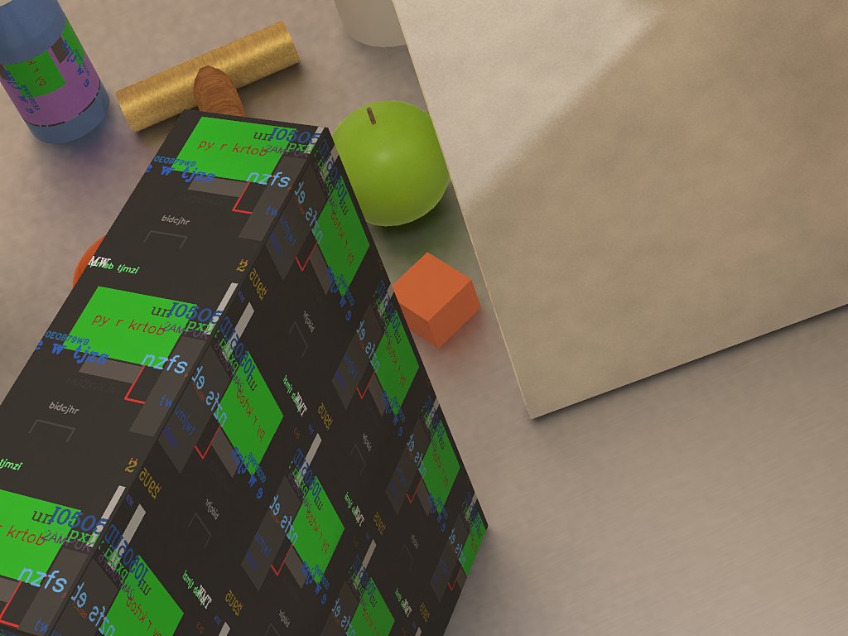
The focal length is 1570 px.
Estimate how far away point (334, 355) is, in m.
0.557
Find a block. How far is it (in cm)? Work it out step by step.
Position in the image: (436, 299)
Edges: (407, 271), (461, 325)
Apparent span = √((461 − 407)² + (325 − 271)²) = 76 px
True span ≈ 3.9 cm
Depth = focal length × true span ÷ apparent span = 1570 × 3.9 ÷ 76 = 80.6 cm
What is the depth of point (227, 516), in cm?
50.6
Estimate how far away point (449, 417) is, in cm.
77.2
